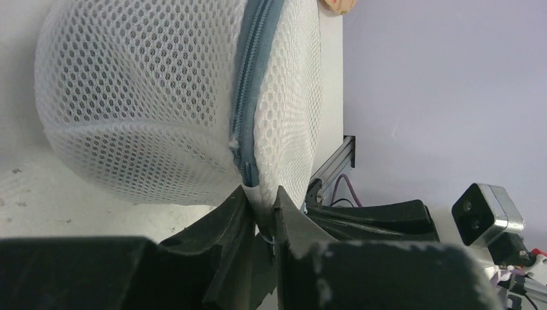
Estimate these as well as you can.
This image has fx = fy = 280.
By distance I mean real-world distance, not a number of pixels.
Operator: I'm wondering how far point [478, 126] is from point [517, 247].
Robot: about 0.452m
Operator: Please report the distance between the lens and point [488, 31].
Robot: about 0.487m
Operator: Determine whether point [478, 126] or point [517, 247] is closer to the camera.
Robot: point [517, 247]
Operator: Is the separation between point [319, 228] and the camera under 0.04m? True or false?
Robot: false
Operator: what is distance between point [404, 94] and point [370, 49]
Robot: about 0.123m
